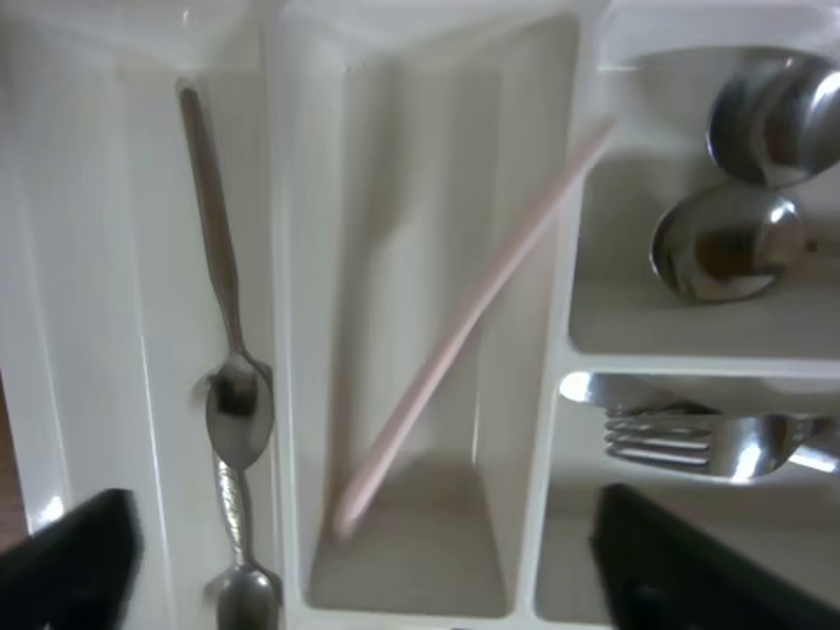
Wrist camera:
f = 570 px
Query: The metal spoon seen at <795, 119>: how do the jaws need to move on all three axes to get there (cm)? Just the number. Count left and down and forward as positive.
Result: -13.9, -4.9, 12.3
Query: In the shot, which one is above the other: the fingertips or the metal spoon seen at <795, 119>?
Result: the metal spoon seen at <795, 119>
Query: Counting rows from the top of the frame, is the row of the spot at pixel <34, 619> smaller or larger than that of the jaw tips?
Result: larger
